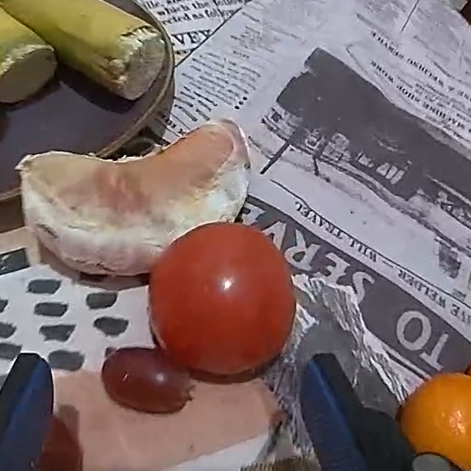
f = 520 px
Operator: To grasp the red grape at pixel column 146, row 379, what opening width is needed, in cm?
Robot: 2.9 cm
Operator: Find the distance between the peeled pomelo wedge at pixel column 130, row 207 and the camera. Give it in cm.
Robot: 17.8 cm
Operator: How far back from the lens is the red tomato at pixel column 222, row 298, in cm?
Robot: 14.7 cm
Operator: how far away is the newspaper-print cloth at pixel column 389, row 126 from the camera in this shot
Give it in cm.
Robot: 25.3 cm
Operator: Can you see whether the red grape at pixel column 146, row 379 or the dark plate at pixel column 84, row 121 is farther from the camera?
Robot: the dark plate
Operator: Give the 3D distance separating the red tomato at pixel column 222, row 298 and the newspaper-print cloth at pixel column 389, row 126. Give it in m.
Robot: 0.162 m
